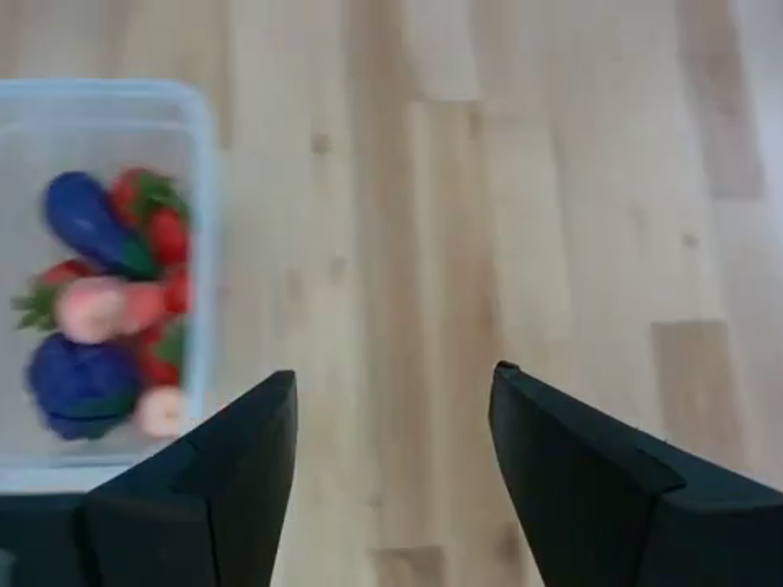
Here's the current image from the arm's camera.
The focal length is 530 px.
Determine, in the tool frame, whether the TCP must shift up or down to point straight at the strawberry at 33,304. down
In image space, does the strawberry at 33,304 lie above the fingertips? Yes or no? Yes.
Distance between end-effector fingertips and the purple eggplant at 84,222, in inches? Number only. 8.8
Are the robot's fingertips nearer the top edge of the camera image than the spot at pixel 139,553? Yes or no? Yes.
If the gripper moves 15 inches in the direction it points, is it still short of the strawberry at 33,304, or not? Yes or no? No.
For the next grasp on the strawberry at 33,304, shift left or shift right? left
